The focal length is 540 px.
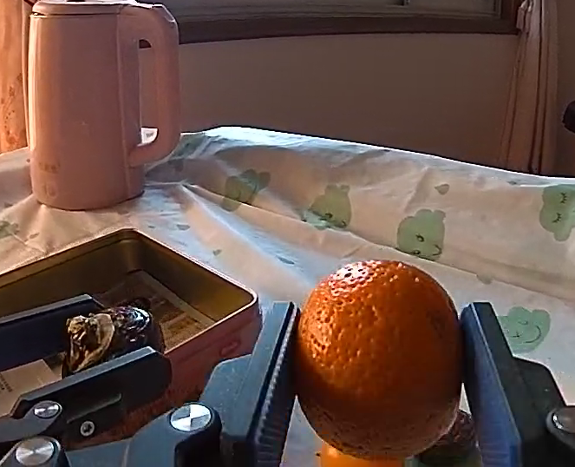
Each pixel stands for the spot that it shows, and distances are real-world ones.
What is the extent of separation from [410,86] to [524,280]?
158.4 centimetres

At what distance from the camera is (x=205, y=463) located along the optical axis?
0.257 feet

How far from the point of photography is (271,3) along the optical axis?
1474 mm

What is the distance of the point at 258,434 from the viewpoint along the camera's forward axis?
82 millimetres

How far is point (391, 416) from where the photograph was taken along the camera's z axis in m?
0.098

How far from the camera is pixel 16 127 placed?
3.416ft

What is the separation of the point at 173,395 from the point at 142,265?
6.31 inches

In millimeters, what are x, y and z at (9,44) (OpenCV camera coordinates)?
(-611, -376, 977)

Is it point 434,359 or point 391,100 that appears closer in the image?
point 434,359

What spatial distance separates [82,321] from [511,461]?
0.475 feet

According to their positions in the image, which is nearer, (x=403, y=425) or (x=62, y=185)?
(x=403, y=425)

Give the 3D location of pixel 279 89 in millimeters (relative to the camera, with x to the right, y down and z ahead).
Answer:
(-28, -418, 1529)

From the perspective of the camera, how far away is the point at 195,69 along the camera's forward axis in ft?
4.450

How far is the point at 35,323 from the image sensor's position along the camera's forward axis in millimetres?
174

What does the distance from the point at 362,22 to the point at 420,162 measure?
4.241ft

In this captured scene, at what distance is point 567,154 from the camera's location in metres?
2.225
